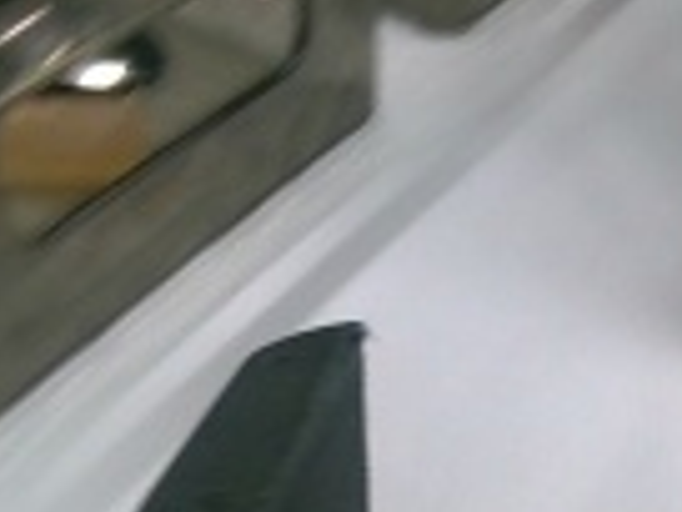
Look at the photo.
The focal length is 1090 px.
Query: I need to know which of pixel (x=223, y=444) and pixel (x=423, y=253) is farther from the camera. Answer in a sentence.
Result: Between pixel (x=423, y=253) and pixel (x=223, y=444), the one that lies farther from the camera is pixel (x=423, y=253).
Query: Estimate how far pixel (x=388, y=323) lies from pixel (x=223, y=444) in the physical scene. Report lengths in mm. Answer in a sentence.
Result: Pixel (x=223, y=444) and pixel (x=388, y=323) are 154 millimeters apart.
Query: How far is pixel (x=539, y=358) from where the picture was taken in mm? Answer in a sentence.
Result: Pixel (x=539, y=358) sits 225 millimeters from the camera.
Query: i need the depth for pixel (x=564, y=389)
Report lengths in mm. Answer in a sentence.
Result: Seen from the camera, pixel (x=564, y=389) lies at a depth of 218 millimeters.
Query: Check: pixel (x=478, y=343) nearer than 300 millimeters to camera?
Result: Yep.
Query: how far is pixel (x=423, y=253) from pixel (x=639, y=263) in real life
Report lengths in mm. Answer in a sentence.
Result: The vector from pixel (x=639, y=263) to pixel (x=423, y=253) has a length of 50 millimeters.
